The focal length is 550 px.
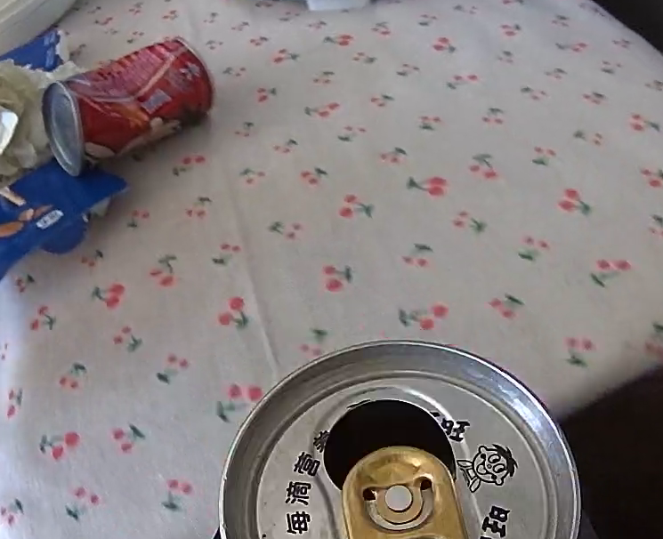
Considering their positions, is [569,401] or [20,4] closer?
[569,401]

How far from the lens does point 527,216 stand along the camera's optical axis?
27.5 cm

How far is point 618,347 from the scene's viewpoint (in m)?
0.225

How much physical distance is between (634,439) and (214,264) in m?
0.212

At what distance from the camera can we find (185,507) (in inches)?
8.44

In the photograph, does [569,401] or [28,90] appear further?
[28,90]

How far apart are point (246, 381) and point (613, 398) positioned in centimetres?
14.8

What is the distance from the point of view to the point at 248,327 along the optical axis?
0.260 m

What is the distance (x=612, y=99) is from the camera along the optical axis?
0.321 metres

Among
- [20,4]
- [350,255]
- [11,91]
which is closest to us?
[350,255]

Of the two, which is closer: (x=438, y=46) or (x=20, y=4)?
(x=438, y=46)

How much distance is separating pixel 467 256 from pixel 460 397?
0.178 meters

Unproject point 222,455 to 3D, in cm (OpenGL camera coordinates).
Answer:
(-4.0, -6.6, -22.4)

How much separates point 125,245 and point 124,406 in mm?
91

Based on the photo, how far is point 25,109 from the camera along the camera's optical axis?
0.326m

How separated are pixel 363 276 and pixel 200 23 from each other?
28.0cm

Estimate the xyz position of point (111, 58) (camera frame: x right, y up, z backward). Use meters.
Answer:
(-0.162, 0.156, -0.437)

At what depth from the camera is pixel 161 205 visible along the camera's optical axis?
12.66 inches

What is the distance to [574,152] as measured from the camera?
29.7 cm

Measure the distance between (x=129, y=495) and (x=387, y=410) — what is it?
0.166m

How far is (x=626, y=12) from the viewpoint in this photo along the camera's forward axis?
52.7 centimetres

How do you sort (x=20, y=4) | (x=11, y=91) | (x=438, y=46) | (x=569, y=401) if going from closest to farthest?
1. (x=569, y=401)
2. (x=11, y=91)
3. (x=438, y=46)
4. (x=20, y=4)

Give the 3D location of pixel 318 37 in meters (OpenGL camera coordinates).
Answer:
(-0.011, 0.151, -0.402)
